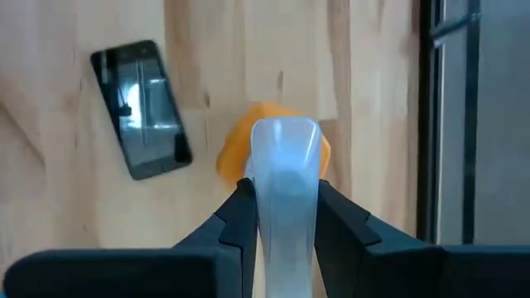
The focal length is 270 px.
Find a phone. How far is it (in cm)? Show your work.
Position in the image: (127, 66)
Edge pixels: (121, 45), (163, 172)
Size in pixels = √((163 − 121)² + (172 − 45)²) = 134 px
True size ≈ 15.4 cm
Distance = focal length × true size ÷ size in pixels = 270 × 15.4 ÷ 134 = 31.0 cm
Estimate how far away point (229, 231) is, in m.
0.06
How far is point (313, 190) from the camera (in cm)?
9.1
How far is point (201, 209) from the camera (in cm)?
33.8
